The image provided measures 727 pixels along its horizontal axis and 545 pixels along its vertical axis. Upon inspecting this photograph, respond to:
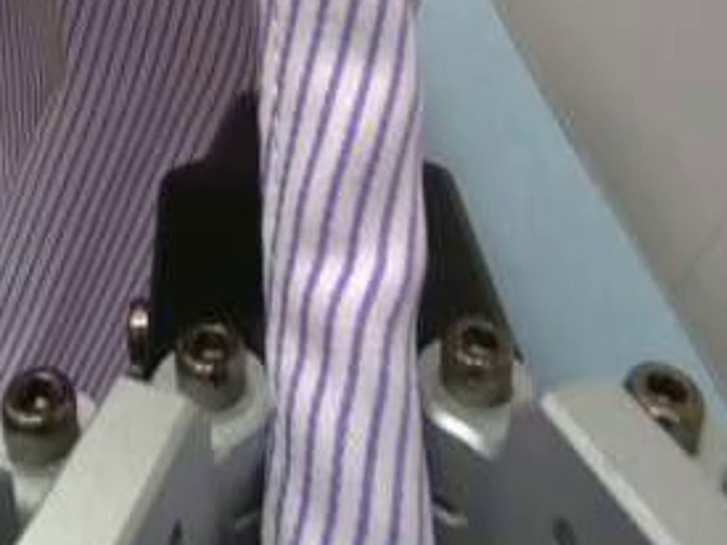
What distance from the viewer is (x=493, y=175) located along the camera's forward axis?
23.11 inches

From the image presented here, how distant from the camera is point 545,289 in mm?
554

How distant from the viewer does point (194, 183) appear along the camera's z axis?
4.66 inches

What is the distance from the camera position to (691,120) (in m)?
0.566

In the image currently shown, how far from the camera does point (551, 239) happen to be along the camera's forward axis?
574mm

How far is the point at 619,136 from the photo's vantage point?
0.612 metres

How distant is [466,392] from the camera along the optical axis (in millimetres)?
101

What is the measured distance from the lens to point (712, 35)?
21.52 inches

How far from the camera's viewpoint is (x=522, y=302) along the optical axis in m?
0.545
